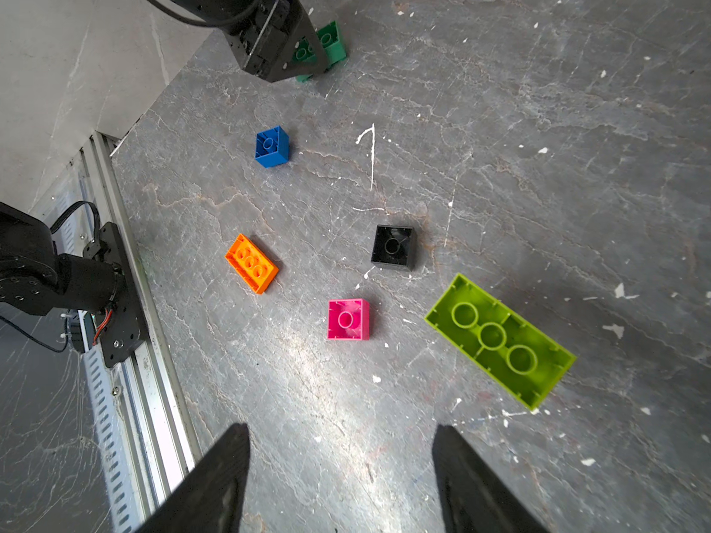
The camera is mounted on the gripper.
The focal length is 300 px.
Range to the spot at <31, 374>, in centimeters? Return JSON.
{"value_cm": 42.8}
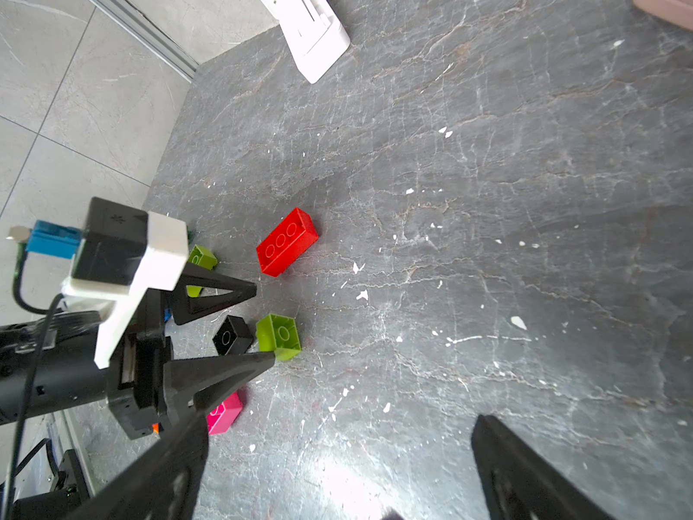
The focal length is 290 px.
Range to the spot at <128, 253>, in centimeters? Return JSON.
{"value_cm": 15.0}
